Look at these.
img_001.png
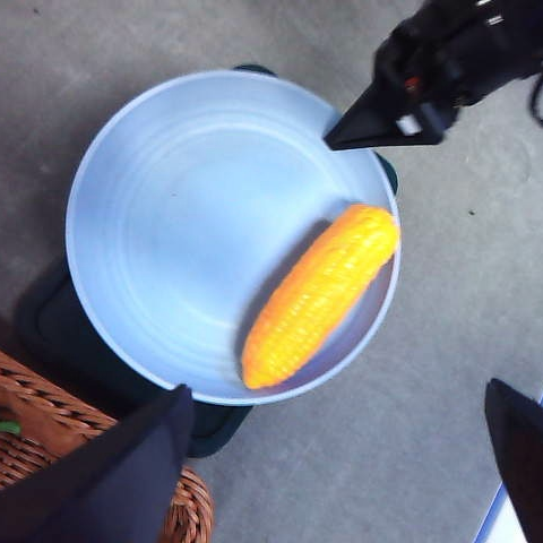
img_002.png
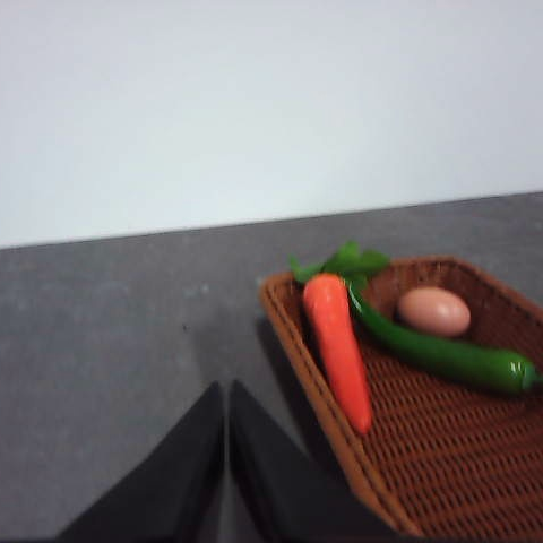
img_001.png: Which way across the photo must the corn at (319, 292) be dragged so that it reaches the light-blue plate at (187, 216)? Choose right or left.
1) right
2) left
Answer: 2
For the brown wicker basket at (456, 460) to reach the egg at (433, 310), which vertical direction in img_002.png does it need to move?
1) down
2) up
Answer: 2
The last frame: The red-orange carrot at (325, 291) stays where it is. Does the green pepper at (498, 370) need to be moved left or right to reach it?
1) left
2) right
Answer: 1
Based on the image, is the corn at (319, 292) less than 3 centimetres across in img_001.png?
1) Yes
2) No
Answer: 2
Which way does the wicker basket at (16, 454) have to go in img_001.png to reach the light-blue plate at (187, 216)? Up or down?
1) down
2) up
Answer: 2
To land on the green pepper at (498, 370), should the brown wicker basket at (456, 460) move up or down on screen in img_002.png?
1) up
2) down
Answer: 1
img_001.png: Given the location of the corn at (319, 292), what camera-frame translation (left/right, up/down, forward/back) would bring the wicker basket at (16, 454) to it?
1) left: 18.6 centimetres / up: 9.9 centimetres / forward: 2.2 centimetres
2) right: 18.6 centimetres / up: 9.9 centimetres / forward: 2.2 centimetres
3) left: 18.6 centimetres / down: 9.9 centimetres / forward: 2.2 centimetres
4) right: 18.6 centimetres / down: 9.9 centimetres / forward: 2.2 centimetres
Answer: 2
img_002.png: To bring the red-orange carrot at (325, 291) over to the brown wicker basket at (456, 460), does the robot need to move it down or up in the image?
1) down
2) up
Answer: 1
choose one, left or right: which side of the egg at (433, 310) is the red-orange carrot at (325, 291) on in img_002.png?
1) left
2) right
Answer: 1
